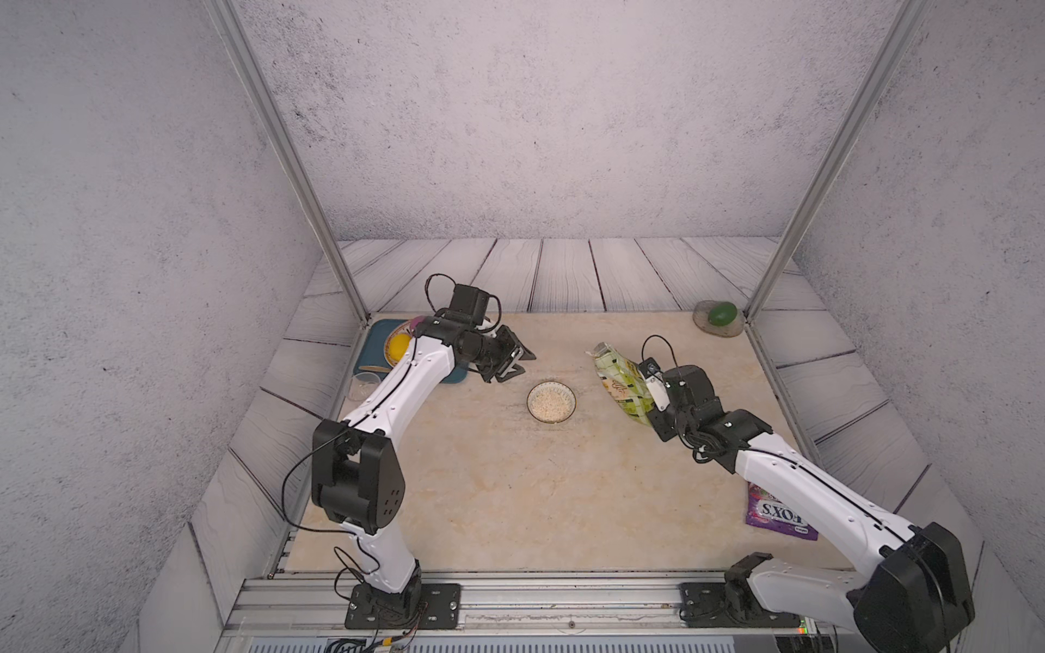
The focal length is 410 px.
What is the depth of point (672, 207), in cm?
101.2
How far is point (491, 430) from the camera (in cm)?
99.2
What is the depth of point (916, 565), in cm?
40.0
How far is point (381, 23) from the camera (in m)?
0.738
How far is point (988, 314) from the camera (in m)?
0.613
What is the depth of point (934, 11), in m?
0.693
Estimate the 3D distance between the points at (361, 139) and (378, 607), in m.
0.913
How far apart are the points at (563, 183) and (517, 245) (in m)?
0.202
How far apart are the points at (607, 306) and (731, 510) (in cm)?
64.5
